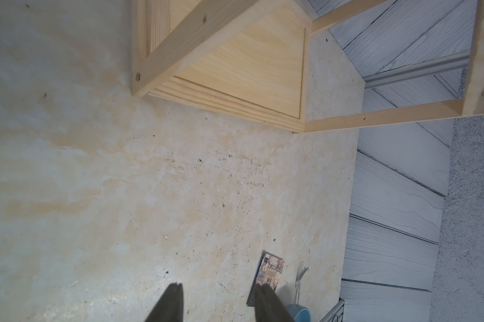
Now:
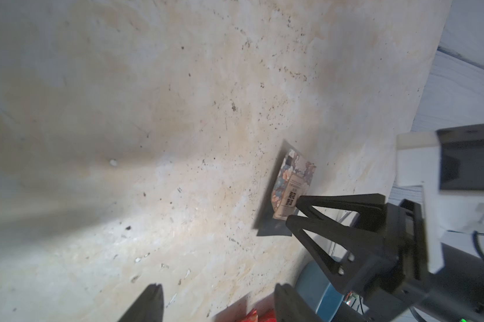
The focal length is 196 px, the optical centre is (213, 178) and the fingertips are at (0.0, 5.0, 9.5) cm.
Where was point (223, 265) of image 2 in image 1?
[214, 303]
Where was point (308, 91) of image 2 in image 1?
[265, 191]
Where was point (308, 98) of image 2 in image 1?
[266, 195]
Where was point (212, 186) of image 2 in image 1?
[210, 248]
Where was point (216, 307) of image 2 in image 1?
out of view
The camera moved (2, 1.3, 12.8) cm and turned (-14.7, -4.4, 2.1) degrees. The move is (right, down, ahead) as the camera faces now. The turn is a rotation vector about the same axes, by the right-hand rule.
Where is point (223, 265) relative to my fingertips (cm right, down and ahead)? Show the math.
Match in image 1: (214, 303)
Lens distortion: small, but non-square pixels can throw off triangulation
Depth by eye ≈ 18.6 cm
Right of the camera ≈ 0.9 cm
Down from the camera ≈ 7.7 cm
Offset = (right, down, depth) - fingertips = (0.9, 7.7, 18.6) - (0.0, 5.0, 9.5) = (0.9, 2.7, 9.1) cm
Between the fingers? no
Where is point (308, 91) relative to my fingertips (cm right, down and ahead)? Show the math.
Match in image 1: (265, 191)
Lens distortion: small, but non-square pixels can throw off triangulation
Depth by eye ≈ 19.3 cm
Right of the camera ≈ 9.3 cm
Down from the camera ≈ -8.1 cm
Offset = (right, down, depth) - fingertips = (9.3, -8.1, 19.3) - (0.0, 5.0, 9.5) = (9.3, -13.1, 9.8) cm
Between the fingers? no
